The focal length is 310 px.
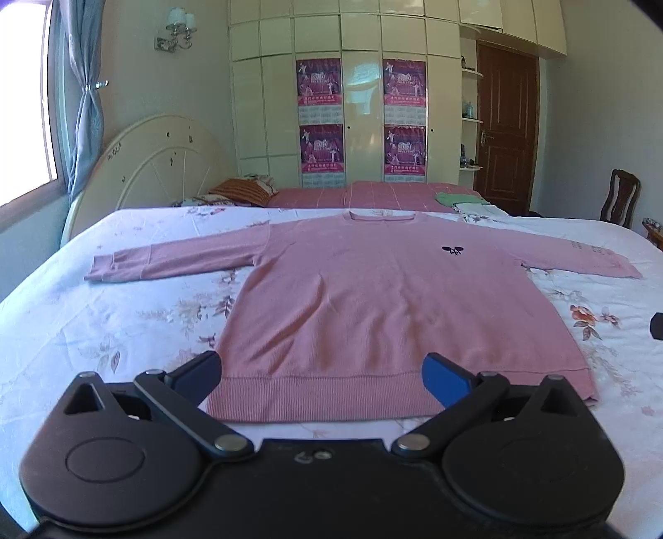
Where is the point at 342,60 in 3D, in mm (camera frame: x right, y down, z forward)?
(152, -1872, 2120)

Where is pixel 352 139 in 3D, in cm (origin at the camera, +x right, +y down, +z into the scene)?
(25.0, -124.1, 248.6)

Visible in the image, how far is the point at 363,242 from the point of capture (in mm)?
585

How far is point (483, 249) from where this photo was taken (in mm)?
552

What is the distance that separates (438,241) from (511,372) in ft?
1.128

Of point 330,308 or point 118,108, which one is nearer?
point 330,308

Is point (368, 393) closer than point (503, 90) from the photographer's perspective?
Yes

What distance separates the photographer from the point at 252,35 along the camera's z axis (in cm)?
199.2

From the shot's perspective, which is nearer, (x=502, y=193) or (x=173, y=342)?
(x=173, y=342)

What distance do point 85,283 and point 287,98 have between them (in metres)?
2.430

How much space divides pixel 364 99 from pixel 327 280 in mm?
2416

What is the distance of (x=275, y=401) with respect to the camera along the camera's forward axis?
28.7 centimetres

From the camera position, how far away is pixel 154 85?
1.265m

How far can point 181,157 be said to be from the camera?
5.231 ft

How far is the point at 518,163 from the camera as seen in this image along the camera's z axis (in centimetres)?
279.9

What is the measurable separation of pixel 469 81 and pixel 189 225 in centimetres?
308.3

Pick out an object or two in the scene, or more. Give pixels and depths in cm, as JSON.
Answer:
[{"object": "sweater", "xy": [385, 303], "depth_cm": 42.1}]

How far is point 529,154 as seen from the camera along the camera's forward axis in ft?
8.941
